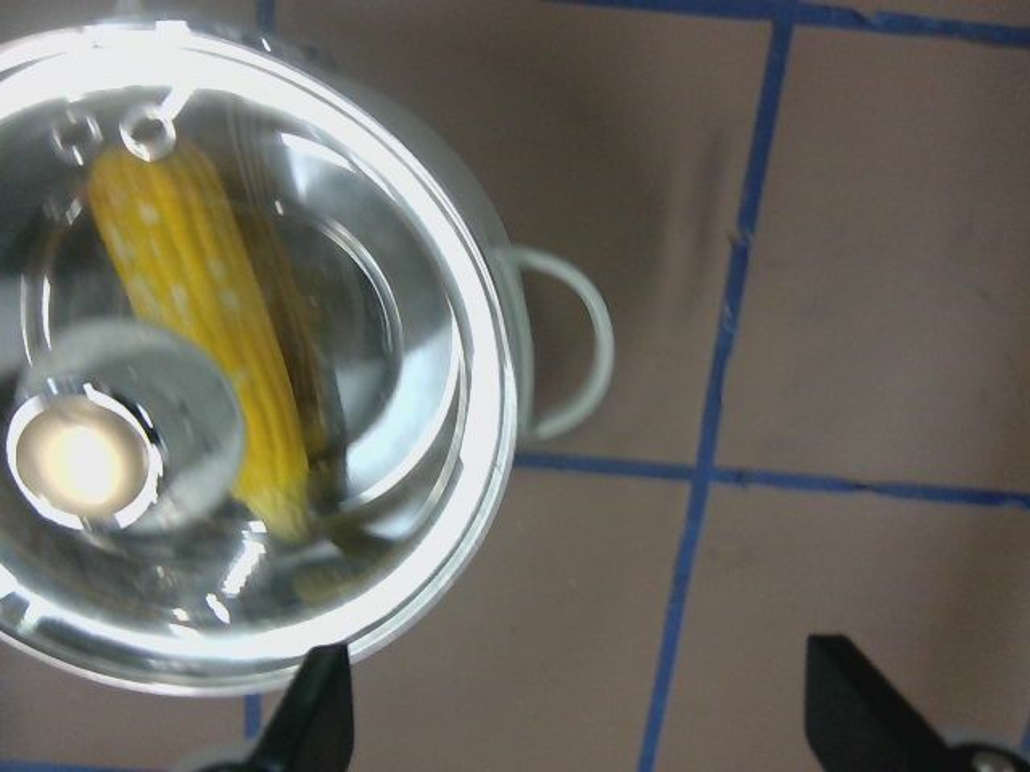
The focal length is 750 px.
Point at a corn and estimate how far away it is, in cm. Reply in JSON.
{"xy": [169, 232], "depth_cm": 29.1}
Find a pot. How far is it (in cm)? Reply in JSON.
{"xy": [345, 248], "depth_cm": 33.9}
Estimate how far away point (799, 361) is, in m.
0.397
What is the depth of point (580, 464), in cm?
41.3
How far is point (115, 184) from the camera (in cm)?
28.6
